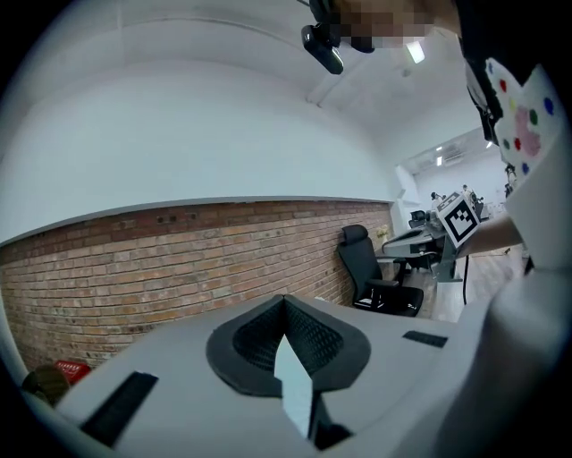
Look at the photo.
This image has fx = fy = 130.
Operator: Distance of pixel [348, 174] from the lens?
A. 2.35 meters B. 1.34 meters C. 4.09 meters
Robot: B
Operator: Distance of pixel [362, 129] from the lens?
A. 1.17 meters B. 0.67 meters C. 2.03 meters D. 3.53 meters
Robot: C
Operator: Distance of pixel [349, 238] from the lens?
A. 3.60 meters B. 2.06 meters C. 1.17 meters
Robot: C
